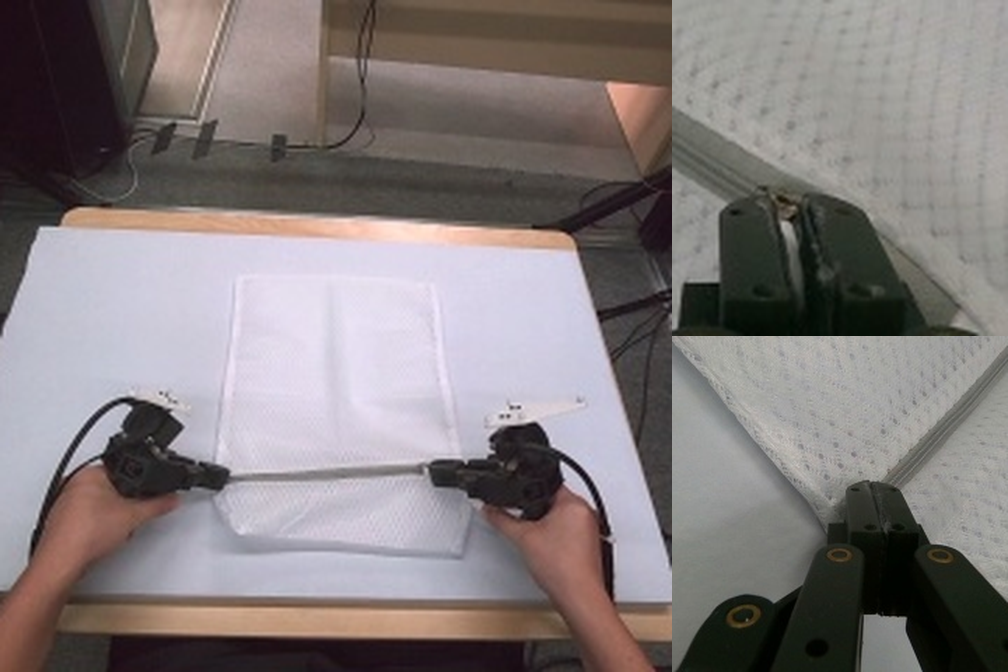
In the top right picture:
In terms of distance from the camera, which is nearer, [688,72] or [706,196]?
[706,196]

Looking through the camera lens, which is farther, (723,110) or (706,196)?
(723,110)

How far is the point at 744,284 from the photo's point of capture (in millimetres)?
77

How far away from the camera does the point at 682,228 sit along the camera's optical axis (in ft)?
0.45

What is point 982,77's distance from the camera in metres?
0.15

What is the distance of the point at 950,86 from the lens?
0.15 m

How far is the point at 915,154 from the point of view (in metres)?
0.15

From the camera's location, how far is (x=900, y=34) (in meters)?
0.17

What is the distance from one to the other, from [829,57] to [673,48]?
4.4 centimetres

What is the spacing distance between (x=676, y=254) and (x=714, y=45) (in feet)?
0.21

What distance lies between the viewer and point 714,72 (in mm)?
167

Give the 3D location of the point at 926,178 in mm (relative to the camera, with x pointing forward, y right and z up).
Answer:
(141, 18, -3)

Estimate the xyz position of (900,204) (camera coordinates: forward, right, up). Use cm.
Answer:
(13.6, 1.2, -0.8)

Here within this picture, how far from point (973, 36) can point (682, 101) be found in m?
0.07

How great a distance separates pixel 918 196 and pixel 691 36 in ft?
0.26

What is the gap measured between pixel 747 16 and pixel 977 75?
0.06 meters

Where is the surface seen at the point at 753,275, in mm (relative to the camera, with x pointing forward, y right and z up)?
(79, -11, -13)

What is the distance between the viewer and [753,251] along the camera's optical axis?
0.08 metres

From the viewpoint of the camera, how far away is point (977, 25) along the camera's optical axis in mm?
161

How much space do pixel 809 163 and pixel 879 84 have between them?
1.09 inches
